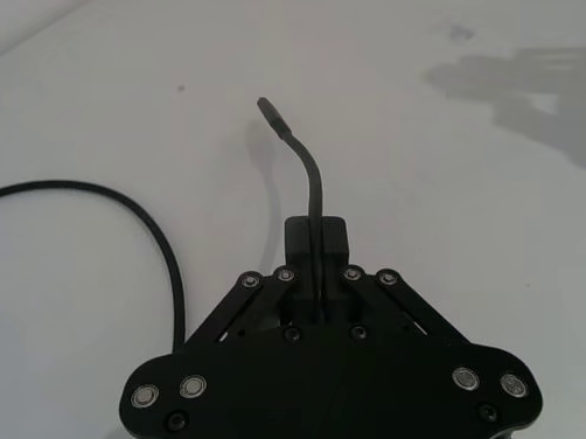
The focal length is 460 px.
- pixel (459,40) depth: 0.34 m.
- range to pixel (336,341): 0.11 m.
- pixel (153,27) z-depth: 0.36 m.
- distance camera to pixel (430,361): 0.11 m.
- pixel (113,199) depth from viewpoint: 0.25 m.
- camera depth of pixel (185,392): 0.10 m.
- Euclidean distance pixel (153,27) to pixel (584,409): 0.37 m.
